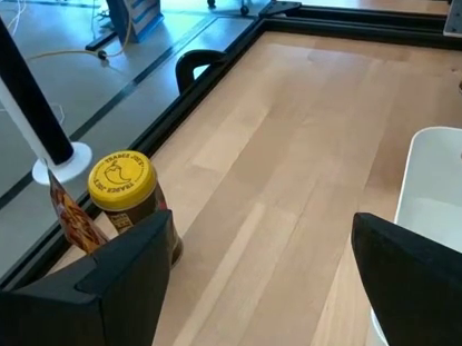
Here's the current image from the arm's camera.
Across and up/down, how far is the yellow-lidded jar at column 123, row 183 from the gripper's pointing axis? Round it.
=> 8 cm left / 4 cm down
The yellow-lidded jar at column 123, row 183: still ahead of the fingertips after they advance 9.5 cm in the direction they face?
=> Yes
